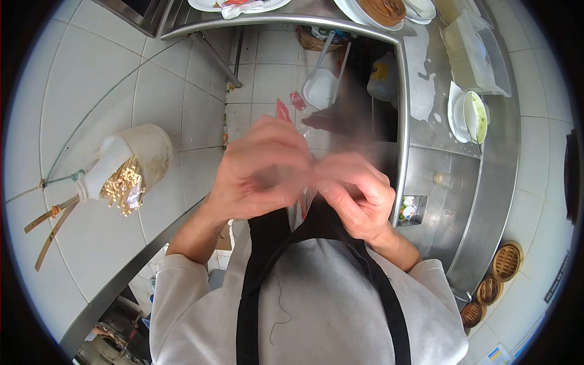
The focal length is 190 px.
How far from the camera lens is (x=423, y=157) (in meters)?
0.72

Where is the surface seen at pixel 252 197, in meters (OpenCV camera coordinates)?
(-0.039, 0.020, 0.177)

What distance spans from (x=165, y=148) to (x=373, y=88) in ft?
2.86

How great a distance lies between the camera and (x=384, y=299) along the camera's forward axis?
0.16 metres

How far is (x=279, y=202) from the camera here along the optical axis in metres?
0.17

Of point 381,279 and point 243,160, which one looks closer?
point 243,160

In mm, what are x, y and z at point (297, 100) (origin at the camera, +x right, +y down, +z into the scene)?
(28, -516, 1196)

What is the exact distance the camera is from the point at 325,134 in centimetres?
125.3

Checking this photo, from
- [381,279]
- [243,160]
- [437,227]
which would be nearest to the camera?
[243,160]

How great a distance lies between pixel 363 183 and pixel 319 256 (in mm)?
134

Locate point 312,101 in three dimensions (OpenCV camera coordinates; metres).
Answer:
(0.130, -0.507, 1.197)

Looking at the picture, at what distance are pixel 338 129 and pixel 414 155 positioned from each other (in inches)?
20.98

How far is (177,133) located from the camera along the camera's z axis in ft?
2.05

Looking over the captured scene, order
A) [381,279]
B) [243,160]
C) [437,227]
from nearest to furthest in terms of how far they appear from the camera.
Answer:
[243,160] → [381,279] → [437,227]

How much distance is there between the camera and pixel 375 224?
19.2 centimetres

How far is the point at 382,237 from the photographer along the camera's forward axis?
0.23 metres

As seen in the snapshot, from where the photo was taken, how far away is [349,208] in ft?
0.62

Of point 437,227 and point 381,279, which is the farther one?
point 437,227

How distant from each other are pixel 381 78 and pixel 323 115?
542 mm

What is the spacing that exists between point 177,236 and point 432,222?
1.10 m

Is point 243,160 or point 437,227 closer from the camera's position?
point 243,160

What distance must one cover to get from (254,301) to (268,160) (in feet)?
0.47

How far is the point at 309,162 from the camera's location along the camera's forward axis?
183 millimetres
